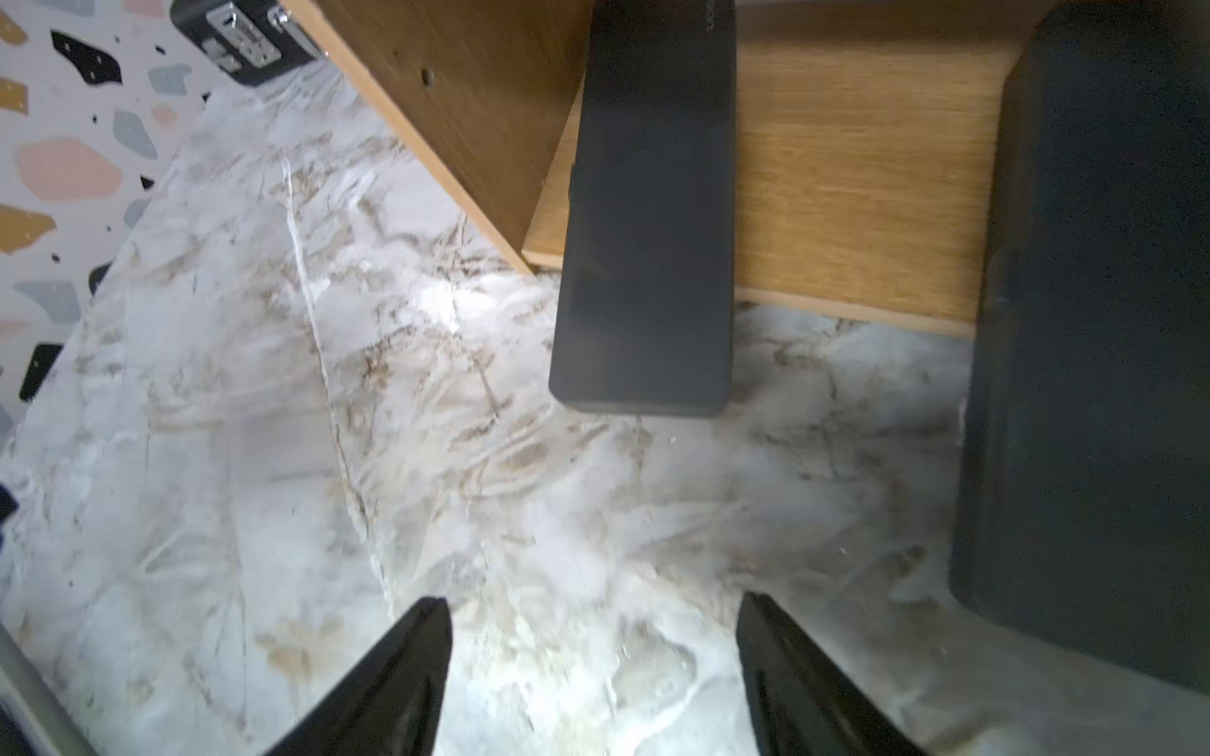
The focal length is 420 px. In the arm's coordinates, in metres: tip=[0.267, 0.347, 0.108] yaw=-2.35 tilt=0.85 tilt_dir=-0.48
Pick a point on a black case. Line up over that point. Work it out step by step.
Black case: pixel (640, 358)
Spot straight below the gripper: (669, 580)
Gap right in the picture ≈ 0.000 m
Gap up in the picture ≈ 0.075 m
Picture right, in the arm's axes = (cos(yaw), sin(yaw)) = (cos(-2.35), sin(-2.35)) = (-0.703, -0.711)
Picture up, in the arm's axes = (-sin(yaw), cos(yaw)) = (0.711, -0.703)
Move = gap right × picture right + gap up × picture up = 0.000 × (-0.703, -0.711) + 0.075 × (0.711, -0.703) = (0.053, -0.053) m
Target = tip + move = (0.267, 0.347) + (0.053, -0.053) = (0.320, 0.294) m
Length of the move = √(0.053² + (-0.053)²) = 0.075 m
Lined up already (within 0.02 m)? 0.075 ≥ 0.02, so no
